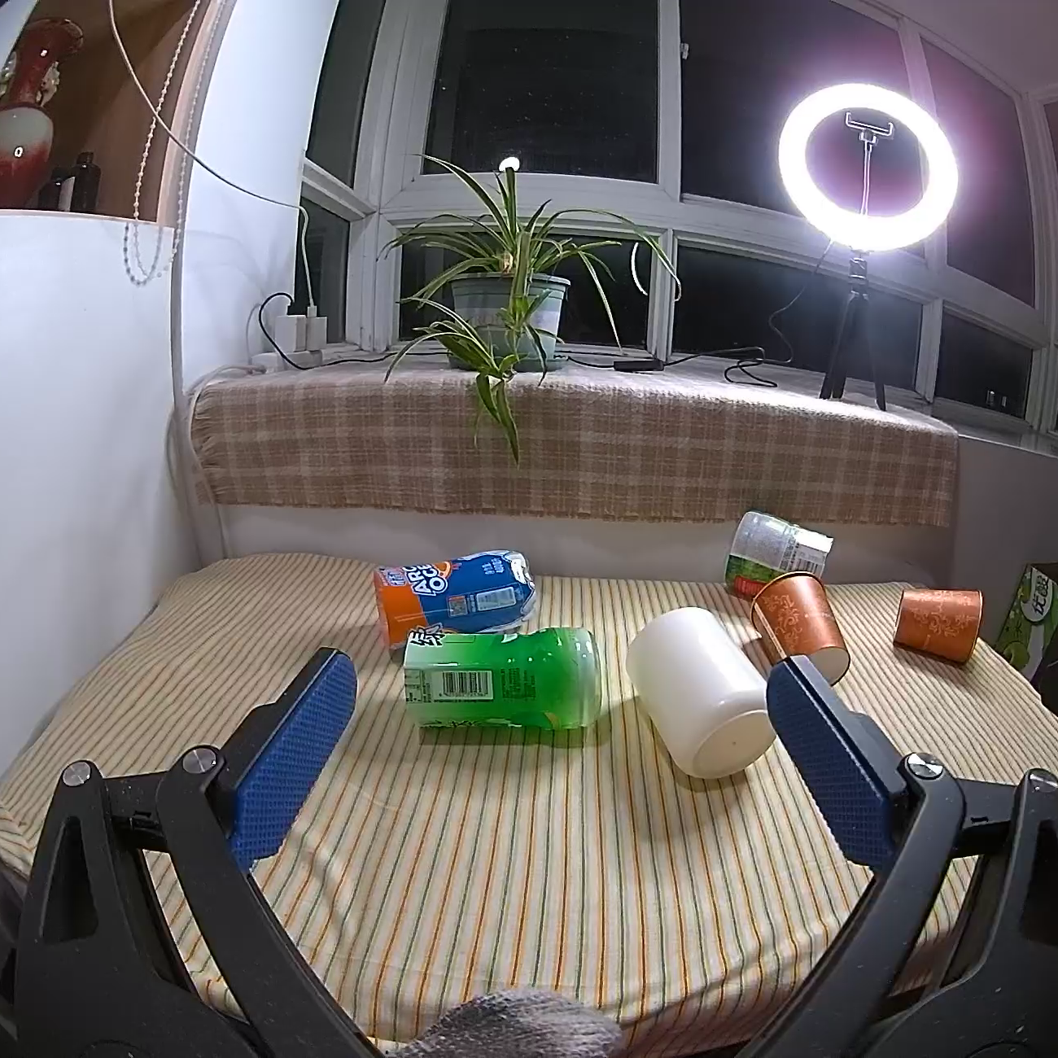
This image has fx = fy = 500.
Which sits further from the lens, the potted plant at (x=503, y=325) or the white cup at (x=701, y=692)?
The potted plant.
What's the range from the camera to the orange cup at (x=937, y=622)?
Roughly 14.0 inches.
Depth estimate for the green bottle at (x=489, y=677), please.
Roughly 11.2 inches.
Need to know how long the green bottle at (x=489, y=677) is before moving on.
Roughly 4.6 inches.
